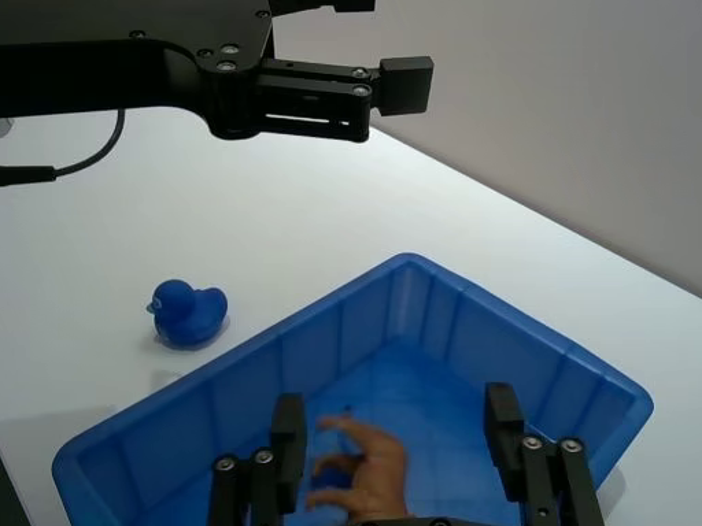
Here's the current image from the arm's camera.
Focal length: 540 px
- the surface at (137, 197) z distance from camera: 54.0 cm
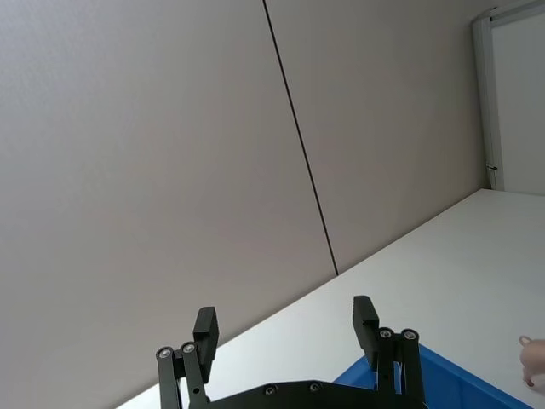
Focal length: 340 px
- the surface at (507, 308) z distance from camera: 42.5 cm
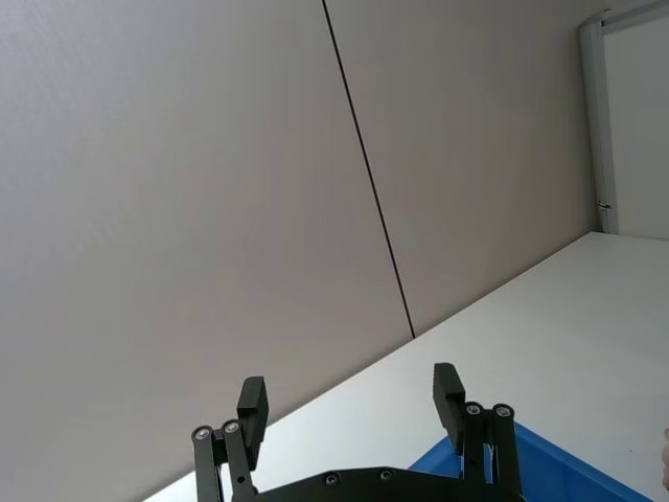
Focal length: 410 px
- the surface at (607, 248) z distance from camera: 68.5 cm
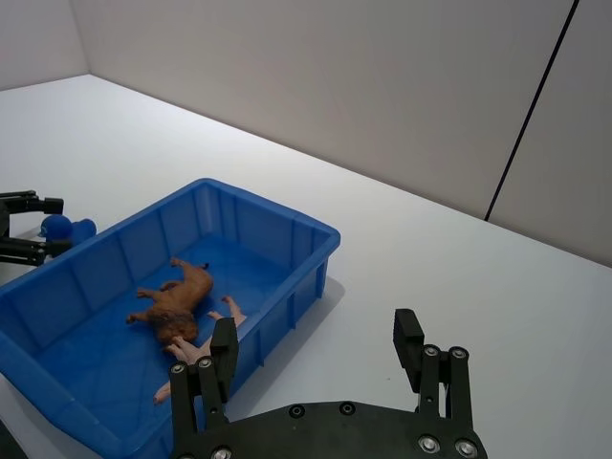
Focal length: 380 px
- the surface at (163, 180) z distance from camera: 55.1 cm
